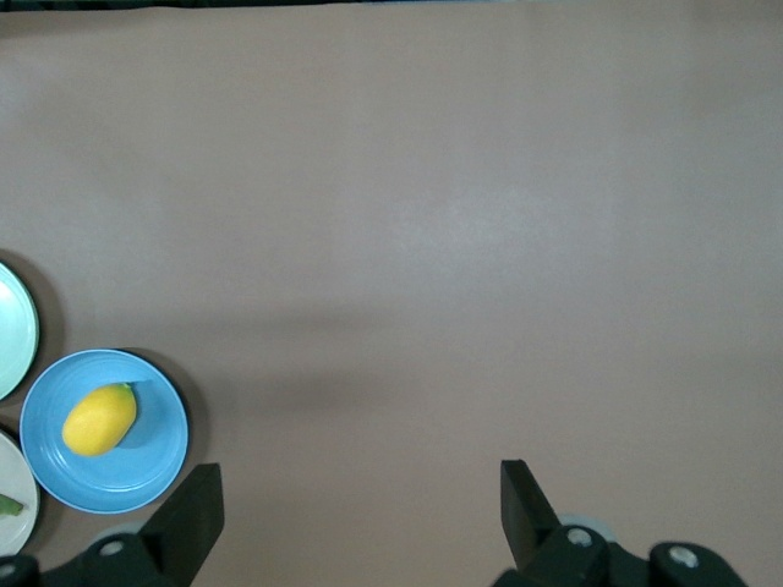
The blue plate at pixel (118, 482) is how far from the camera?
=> Roughly 57.2 centimeters
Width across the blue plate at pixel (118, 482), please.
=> Roughly 19.3 centimeters
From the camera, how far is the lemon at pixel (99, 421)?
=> Roughly 51.4 centimeters
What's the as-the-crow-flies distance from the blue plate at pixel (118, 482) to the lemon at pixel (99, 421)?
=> Roughly 10.8 centimeters
